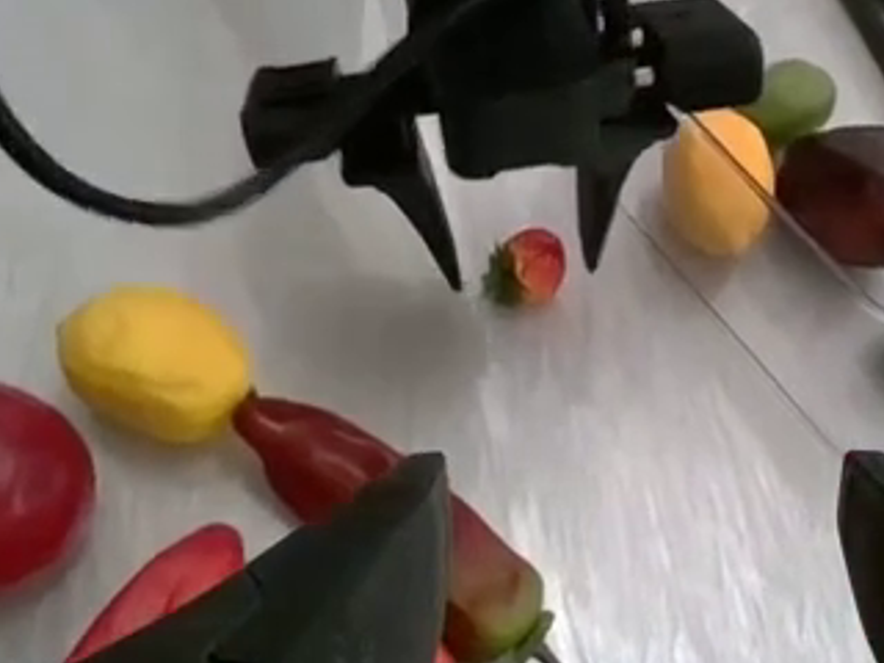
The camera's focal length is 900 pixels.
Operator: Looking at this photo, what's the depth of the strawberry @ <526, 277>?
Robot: 38cm
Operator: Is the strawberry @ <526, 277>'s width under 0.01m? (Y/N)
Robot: N
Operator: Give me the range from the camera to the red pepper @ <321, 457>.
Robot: 31cm
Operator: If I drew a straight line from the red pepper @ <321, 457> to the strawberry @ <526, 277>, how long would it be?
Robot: 12cm
